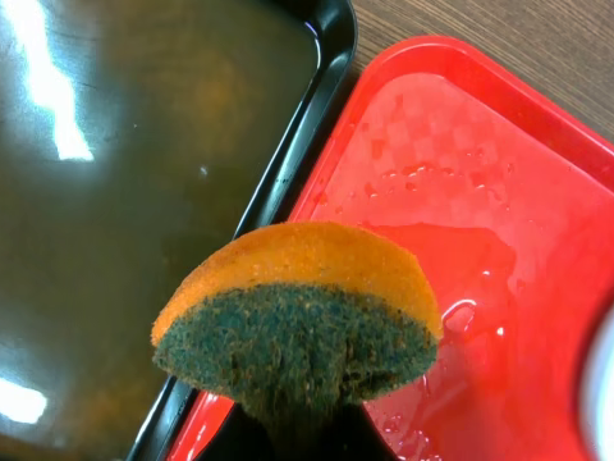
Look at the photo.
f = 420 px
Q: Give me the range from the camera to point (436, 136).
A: 22.7cm.
